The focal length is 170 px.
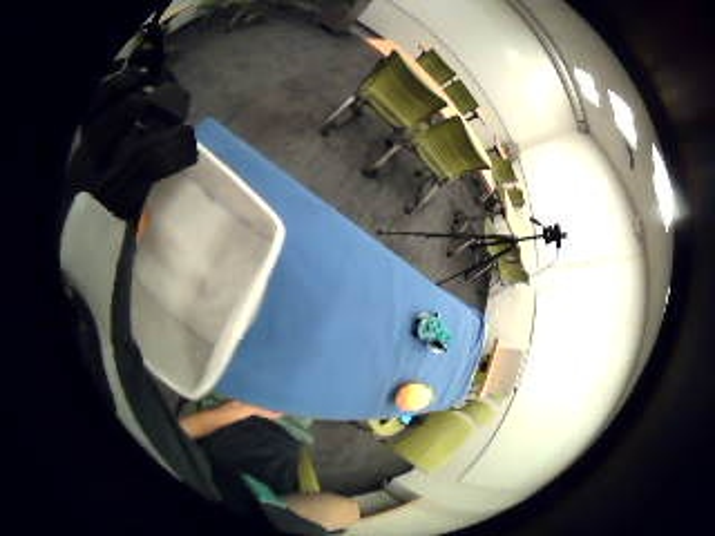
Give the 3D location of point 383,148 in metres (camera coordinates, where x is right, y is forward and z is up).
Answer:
(0.205, 1.531, 1.121)

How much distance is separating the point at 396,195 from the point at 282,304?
1519 mm

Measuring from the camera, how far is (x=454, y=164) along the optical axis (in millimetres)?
1003

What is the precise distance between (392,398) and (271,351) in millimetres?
382

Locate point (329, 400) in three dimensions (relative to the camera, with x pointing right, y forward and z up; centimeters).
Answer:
(-7.8, 31.1, -33.5)

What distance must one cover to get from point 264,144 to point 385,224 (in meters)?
1.14

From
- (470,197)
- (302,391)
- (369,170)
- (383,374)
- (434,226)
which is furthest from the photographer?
(470,197)

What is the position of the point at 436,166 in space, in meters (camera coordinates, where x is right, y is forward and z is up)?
(0.552, 1.104, 0.687)

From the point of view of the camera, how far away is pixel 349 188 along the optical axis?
4.201 feet

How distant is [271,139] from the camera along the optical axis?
945 mm

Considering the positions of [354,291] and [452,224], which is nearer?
[354,291]

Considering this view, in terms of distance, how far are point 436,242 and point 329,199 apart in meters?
1.31

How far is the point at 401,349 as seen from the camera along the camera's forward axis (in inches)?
17.30

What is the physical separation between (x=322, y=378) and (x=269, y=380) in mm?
115

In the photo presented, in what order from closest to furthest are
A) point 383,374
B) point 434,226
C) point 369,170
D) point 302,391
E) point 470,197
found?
point 302,391 < point 383,374 < point 369,170 < point 434,226 < point 470,197

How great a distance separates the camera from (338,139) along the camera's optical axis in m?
1.25

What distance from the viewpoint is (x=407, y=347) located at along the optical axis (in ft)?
1.49

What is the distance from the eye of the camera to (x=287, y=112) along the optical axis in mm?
1004

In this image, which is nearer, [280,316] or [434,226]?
[280,316]

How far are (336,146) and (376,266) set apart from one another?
1.28m

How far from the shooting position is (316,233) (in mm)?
343

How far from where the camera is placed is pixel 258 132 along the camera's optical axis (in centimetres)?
88.6

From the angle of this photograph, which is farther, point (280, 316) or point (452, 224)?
point (452, 224)
